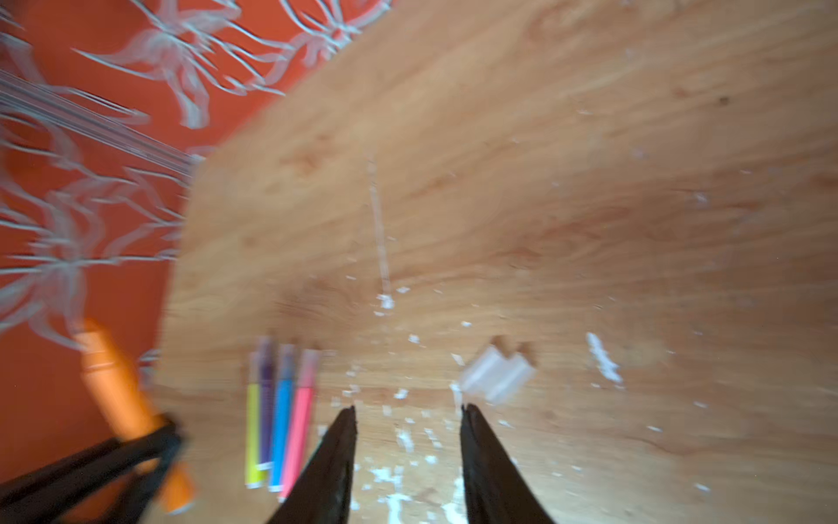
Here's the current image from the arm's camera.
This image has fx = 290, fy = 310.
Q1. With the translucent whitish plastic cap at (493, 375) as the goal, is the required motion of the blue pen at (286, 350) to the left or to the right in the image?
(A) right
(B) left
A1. A

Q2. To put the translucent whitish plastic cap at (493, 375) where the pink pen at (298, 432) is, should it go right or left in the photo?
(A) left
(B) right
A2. A

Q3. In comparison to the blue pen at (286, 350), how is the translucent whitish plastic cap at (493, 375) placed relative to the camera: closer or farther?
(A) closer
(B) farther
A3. A

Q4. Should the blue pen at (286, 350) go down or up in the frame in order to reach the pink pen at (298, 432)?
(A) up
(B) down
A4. B

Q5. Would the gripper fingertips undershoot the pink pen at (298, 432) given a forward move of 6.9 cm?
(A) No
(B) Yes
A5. B

